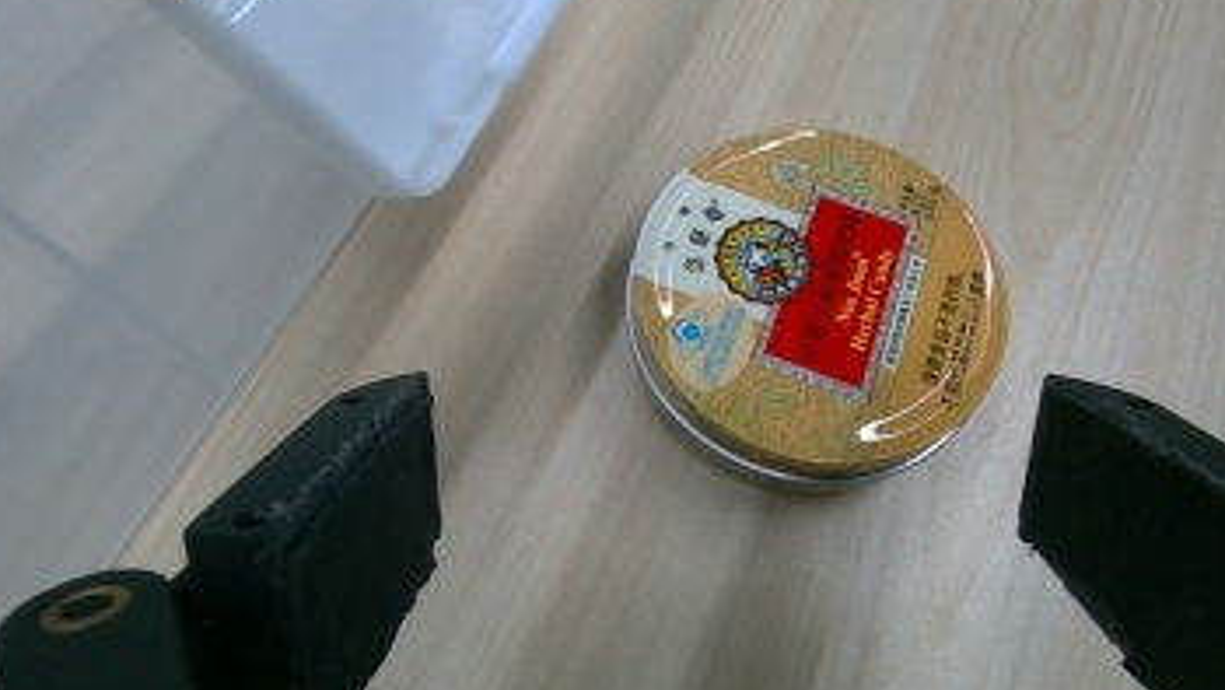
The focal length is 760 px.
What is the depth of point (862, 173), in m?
0.150
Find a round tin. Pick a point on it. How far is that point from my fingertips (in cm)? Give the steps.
Where the fingertips would meet: at (730, 418), depth: about 11.4 cm
Round tin: at (820, 306), depth: about 13.8 cm
Forward = object depth - fingertip depth = 13.8 - 11.4 = 2.4 cm
Right of the fingertips: about 1.9 cm
Down from the fingertips: about -1.9 cm
Distance = sqrt(forward^2 + right^2 + down^2) = sqrt(2.4^2 + 1.9^2 + (-1.9)^2) = 3.6 cm
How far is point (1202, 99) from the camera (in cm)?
19.4
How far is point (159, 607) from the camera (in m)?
0.061
